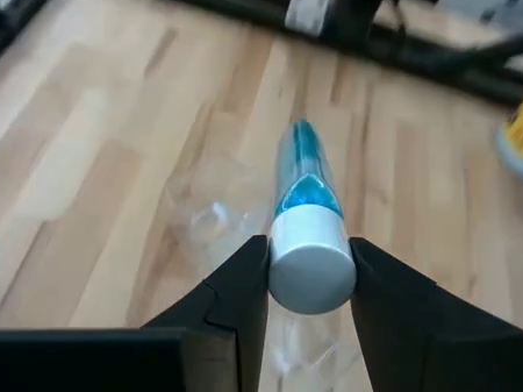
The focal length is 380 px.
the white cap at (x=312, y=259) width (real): 20 mm
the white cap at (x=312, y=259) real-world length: 28 mm
